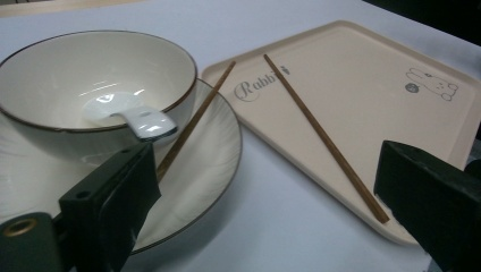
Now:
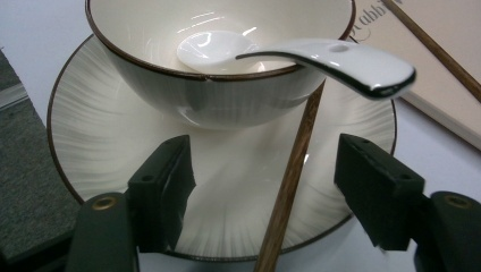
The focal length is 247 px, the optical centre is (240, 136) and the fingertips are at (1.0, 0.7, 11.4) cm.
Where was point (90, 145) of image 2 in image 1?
out of view
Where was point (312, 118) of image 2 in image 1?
[170, 159]
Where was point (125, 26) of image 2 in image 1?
[22, 96]
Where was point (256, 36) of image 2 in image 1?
[145, 96]
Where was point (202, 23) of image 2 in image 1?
[104, 87]
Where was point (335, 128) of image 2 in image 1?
[206, 168]
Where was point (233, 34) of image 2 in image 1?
[129, 94]
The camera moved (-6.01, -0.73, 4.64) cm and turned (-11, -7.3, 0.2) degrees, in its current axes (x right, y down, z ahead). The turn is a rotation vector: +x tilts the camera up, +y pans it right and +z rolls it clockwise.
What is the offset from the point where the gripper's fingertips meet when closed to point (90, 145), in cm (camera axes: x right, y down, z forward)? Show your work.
In image 1: out of view, so can't triangulate
Depth ≈ 12.7 cm
Right of the camera = (x − centre x) × depth / focal length = (90 − 240) × 12.7 / 247 = -7.7 cm
Down from the camera = (y − centre y) × depth / focal length = (145 − 136) × 12.7 / 247 = 0.5 cm
Offset = (right, down, depth) − fingertips = (-7.7, 0.5, 12.7) − (1.0, 0.7, 11.4) = (-8.7, -0.2, 1.3) cm
Between the fingers? no
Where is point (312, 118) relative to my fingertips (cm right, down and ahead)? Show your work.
In image 1: (170, 159)
Lens distortion: small
Without the rotation = (170, 159) rotated by (11, 7.3, -0.2) degrees = (203, 112)
Disparity in x = 203 − 312 = -109 px
Pixels from centre = 203 − 240 = -37 px
Depth = (focal length × move right − pixels from centre × move ahead) / disparity = (247 × (-6.01) − (-37) × 4.64) / (-109) = (-1484.47 − (-171.68)) / (-109) = -1312.79 / (-109) = 12.0 cm
Right of the camera = (x − centre x) × depth / focal length = (312 − 240) × 12.0 / 247 = 3.5 cm
Down from the camera = (y − centre y) × depth / focal length = (118 − 136) × 12.0 / 247 = -0.9 cm
Offset = (right, down, depth) − fingertips = (3.5, -0.9, 12.0) − (1.0, 0.7, 11.4) = (2.5, -1.6, 0.6) cm
Between the fingers? maybe
